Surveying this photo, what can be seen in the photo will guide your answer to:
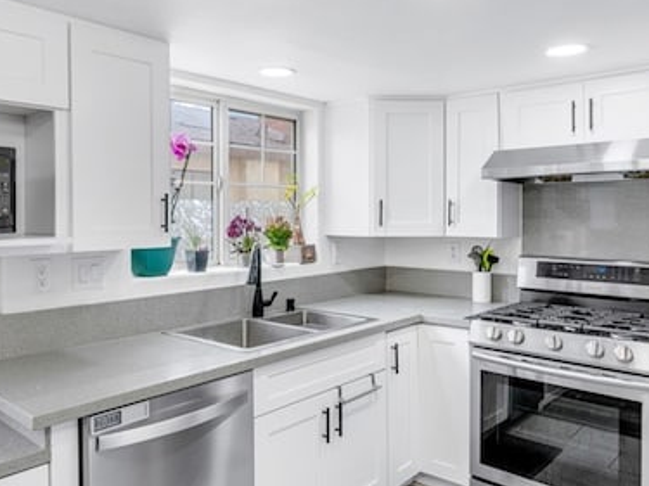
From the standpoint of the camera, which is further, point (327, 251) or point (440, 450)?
point (327, 251)

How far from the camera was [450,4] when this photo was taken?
187 cm

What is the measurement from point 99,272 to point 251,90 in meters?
1.26

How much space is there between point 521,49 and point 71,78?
1.74m

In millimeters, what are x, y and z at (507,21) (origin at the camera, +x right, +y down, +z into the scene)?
(644, -781, 2043)

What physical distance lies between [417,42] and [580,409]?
167cm

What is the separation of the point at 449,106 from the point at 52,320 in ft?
7.53

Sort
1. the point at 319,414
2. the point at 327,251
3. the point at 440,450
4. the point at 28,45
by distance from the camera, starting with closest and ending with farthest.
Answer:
the point at 28,45 → the point at 319,414 → the point at 440,450 → the point at 327,251

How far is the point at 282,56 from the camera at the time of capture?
245cm

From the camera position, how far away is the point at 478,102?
318cm

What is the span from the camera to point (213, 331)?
109 inches

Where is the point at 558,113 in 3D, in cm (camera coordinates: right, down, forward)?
(116, -65, 292)

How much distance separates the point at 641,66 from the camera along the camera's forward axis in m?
2.64

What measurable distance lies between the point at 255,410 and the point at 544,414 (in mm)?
1305

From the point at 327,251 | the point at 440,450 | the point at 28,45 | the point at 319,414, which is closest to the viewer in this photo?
the point at 28,45

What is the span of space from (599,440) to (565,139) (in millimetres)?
1386

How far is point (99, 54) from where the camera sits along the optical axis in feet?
6.66

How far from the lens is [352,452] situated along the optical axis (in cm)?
266

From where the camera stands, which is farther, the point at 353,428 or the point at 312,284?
the point at 312,284

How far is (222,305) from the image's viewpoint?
2.88 meters

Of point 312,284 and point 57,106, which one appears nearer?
point 57,106

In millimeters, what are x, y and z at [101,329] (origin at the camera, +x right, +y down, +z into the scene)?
(-918, 352, 2410)

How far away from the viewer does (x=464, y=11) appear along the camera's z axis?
1933 millimetres
